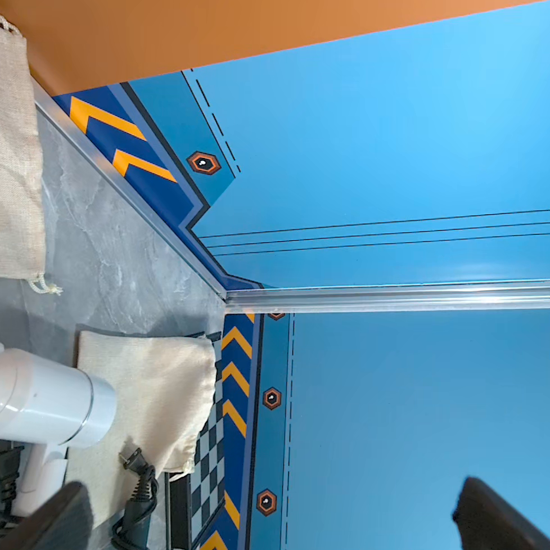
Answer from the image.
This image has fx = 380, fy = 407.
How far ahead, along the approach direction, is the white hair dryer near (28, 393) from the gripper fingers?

16.4 centimeters.

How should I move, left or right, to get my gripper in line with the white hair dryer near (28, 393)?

Left.

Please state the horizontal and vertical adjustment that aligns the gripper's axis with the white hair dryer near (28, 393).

Left 19.2 centimeters, then down 11.4 centimeters.

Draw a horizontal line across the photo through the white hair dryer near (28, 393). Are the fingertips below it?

Yes.

